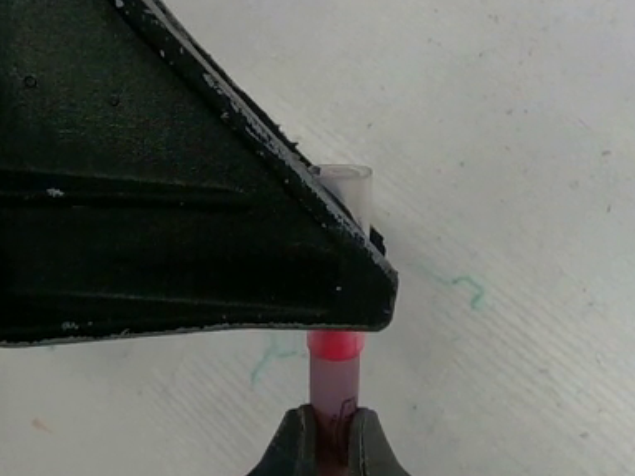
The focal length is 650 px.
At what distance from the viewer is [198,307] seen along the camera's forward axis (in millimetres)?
116

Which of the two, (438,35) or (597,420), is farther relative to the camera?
(438,35)

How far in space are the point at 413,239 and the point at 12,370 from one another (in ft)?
0.63

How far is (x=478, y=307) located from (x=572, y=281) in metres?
0.04

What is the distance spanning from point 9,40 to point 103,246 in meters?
0.03

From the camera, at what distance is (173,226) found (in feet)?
0.37

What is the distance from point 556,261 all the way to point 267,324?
186mm

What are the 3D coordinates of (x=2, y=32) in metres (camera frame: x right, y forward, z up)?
(-0.046, 0.100, 0.030)

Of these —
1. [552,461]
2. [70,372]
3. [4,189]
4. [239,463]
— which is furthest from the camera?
[70,372]

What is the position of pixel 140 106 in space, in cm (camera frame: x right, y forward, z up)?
(-2.8, 10.6, 2.0)

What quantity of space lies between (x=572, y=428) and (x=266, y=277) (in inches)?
7.47

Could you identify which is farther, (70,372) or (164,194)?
(70,372)

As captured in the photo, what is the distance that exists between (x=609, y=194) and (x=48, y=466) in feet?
0.89

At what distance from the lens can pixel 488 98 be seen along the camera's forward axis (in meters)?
0.29

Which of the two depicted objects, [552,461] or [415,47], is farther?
[415,47]

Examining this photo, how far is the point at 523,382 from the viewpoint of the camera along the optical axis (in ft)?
0.85

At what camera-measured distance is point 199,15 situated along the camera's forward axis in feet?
1.06

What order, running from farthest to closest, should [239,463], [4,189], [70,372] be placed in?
[70,372] > [239,463] > [4,189]

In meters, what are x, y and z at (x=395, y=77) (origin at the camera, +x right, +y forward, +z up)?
(0.035, 0.300, 0.071)

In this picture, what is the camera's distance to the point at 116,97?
0.10 m

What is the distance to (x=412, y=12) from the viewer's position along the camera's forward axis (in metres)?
0.30

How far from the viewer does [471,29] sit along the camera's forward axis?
29.9cm

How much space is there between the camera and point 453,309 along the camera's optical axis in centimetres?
27.2
